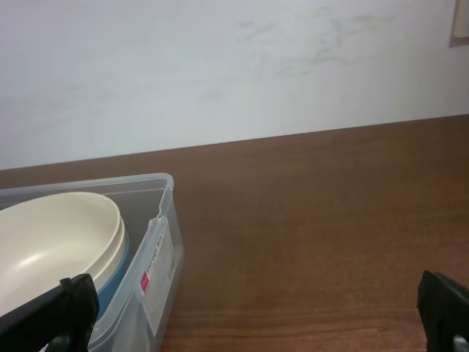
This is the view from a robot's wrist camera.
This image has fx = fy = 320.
how much do we shift the wrist sideways to center the fingers on the container @ [129, 329]
I need it in inches. Count left as positive.
+3.2
What forward advance puts the fingertips level with the container @ [129, 329]? I need it in inches.
3.1
